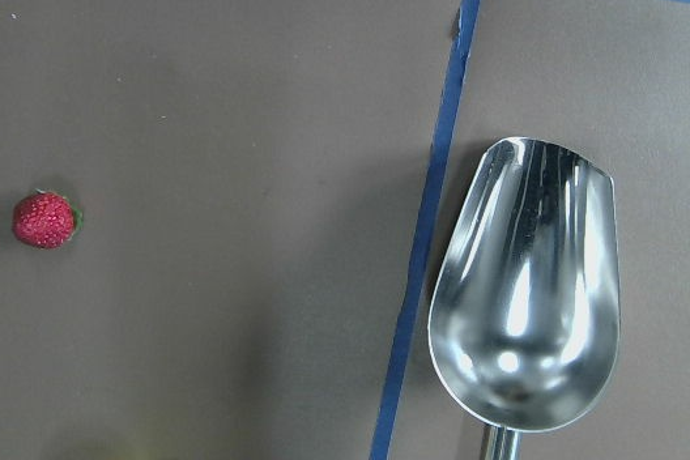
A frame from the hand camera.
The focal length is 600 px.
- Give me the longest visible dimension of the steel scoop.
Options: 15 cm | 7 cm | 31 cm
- 15 cm
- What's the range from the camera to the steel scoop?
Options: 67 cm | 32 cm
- 32 cm
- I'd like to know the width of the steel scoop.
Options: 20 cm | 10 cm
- 10 cm
